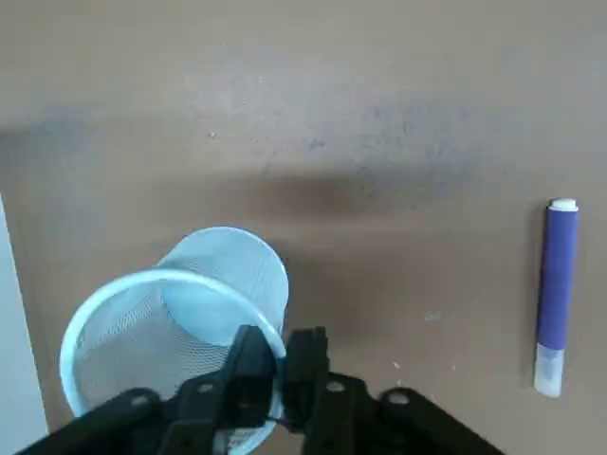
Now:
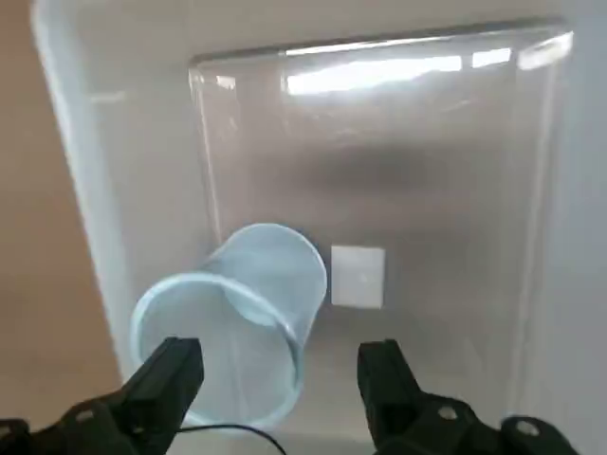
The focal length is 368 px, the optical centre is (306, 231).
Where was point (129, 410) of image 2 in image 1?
on the gripper
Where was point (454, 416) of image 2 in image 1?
on the gripper
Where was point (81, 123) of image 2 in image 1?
out of view
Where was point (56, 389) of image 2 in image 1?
out of view
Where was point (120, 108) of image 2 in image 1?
out of view
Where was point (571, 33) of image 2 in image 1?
out of view
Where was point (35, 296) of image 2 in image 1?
out of view
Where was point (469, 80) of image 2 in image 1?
out of view
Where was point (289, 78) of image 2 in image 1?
out of view
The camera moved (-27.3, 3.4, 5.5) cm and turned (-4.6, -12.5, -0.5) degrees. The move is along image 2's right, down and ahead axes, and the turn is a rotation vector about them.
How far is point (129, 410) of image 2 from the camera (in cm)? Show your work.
Match in image 1: it moves with the camera, so can't triangulate
Estimated depth ≈ 9.7 cm
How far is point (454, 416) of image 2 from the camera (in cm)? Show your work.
Match in image 1: it moves with the camera, so can't triangulate
Estimated depth ≈ 8.9 cm
